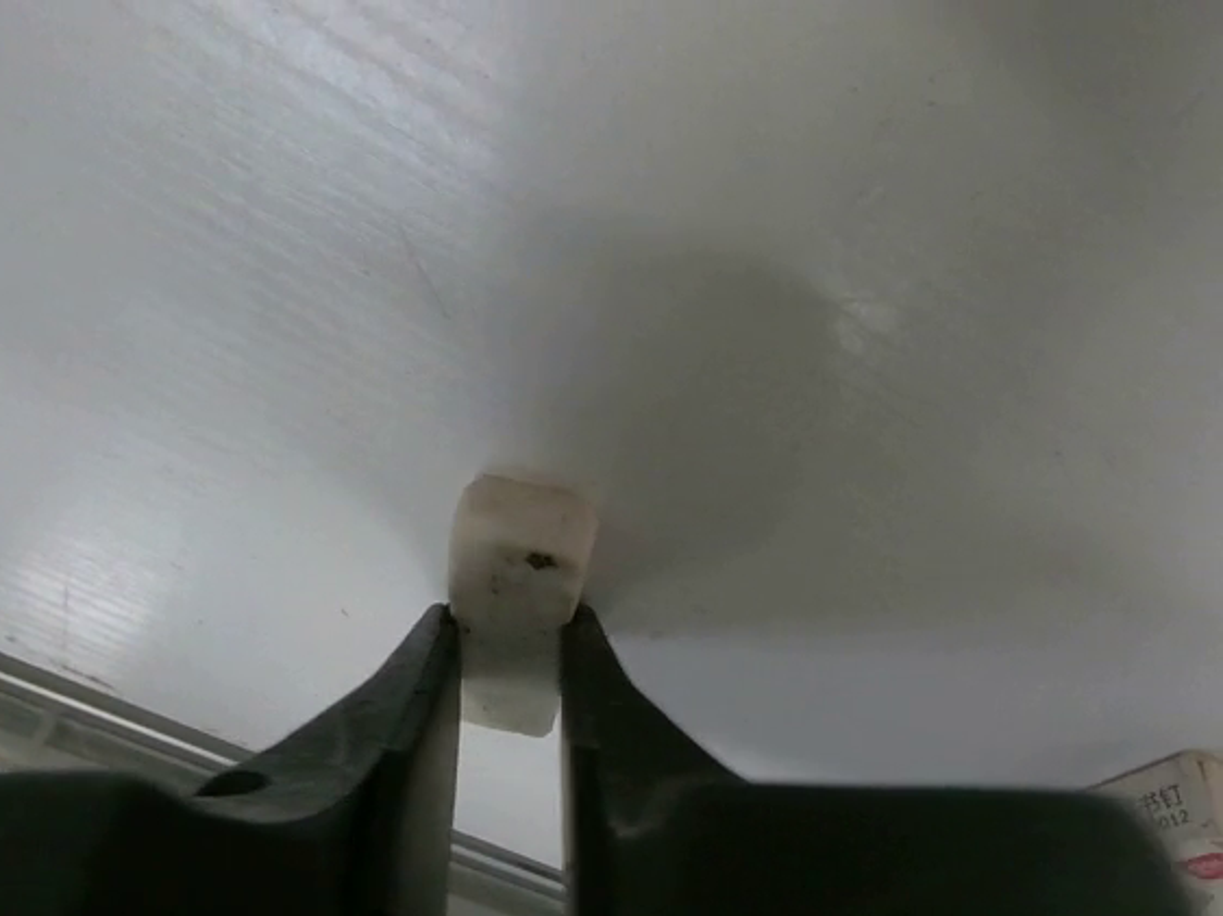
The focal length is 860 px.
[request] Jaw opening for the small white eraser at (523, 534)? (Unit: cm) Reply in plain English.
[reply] I'd estimate 1.9 cm.
